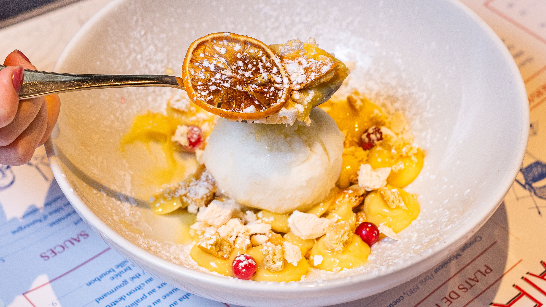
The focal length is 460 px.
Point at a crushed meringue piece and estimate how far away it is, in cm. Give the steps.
Pixel: (307, 225)
Opposite edges: (288, 222), (325, 228)
Size in the image = √((325 - 288)² + (228 - 222)²) = 37 px
Real size ≈ 1.6 cm
Depth = focal length × real size / size in the image = 460 × 1.6 / 37 = 19.9 cm
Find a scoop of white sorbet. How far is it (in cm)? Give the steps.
Pixel: (276, 162)
Opposite edges: (205, 163), (341, 160)
Size in the image = √((341 - 205)² + (163 - 160)²) = 136 px
Real size ≈ 6.3 cm
Depth = focal length × real size / size in the image = 460 × 6.3 / 136 = 21.3 cm
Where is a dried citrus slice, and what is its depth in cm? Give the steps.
Pixel: (235, 77)
Opposite edges: (184, 59), (287, 95)
Size in the image = √((287 - 184)² + (95 - 59)²) = 109 px
Real size ≈ 4.3 cm
Depth = focal length × real size / size in the image = 460 × 4.3 / 109 = 18.1 cm
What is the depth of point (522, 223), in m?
0.220
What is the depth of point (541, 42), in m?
0.290
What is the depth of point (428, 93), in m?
0.241
